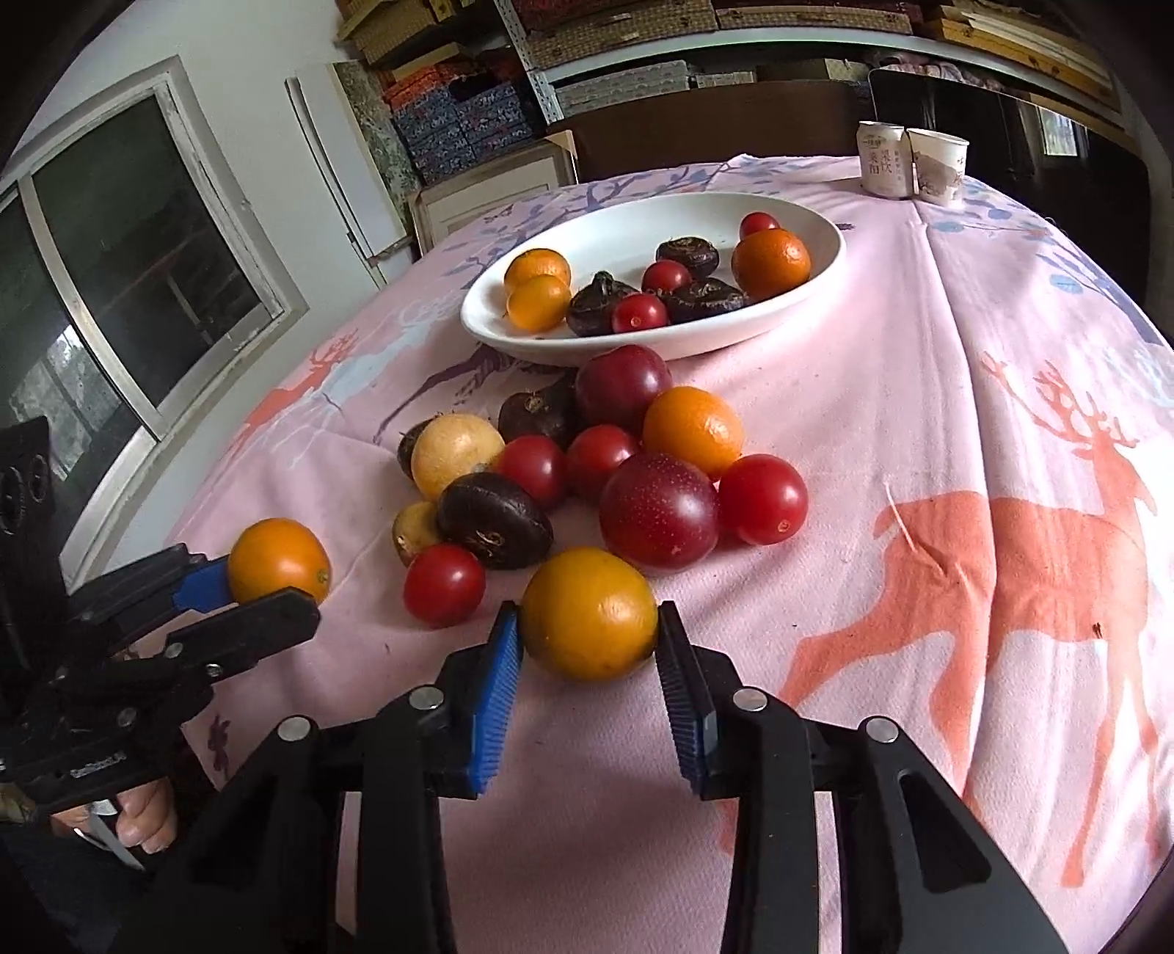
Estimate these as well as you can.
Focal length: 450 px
Question: What's the grasp width for the dark round fruit seen at (x=658, y=505)?
Answer: 3.5 centimeters

Question: How far is it from the dark round fruit seen at (x=658, y=505) over to the red tomato seen at (x=764, y=492)?
Answer: 3.4 centimeters

Question: The red tomato seen at (x=764, y=492) or the white plate seen at (x=617, y=240): which one is nearer the camera?
Answer: the red tomato

